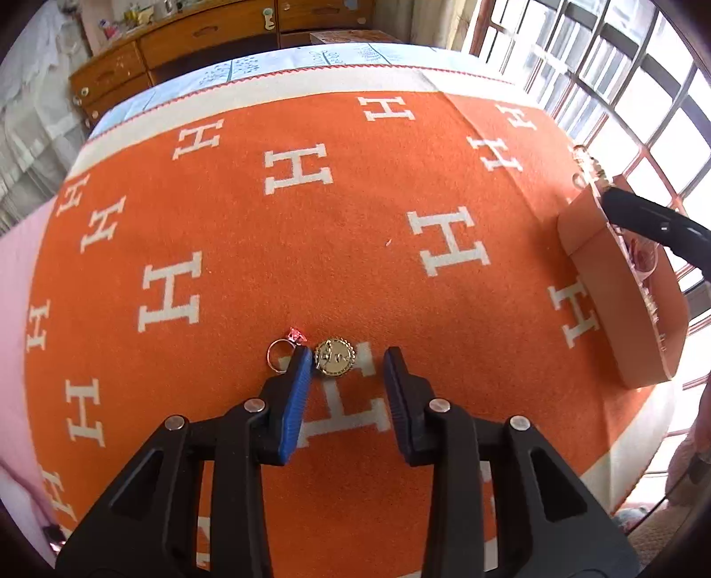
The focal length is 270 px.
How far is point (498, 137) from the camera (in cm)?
21.5
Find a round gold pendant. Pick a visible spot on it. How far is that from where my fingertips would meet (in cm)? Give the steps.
Where the fingertips would meet: pixel (347, 350), depth ~ 13.1 cm
Round gold pendant: pixel (334, 356), depth ~ 12.5 cm
Forward = object depth - fingertip depth = 12.5 - 13.1 = -0.6 cm
Right of the fingertips ~ -0.6 cm
Down from the fingertips ~ 0.2 cm
Distance = sqrt(forward**2 + right**2 + down**2) = sqrt((-0.6)**2 + (-0.6)**2 + 0.2**2) = 0.9 cm
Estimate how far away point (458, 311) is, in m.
0.141
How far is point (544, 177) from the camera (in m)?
0.197
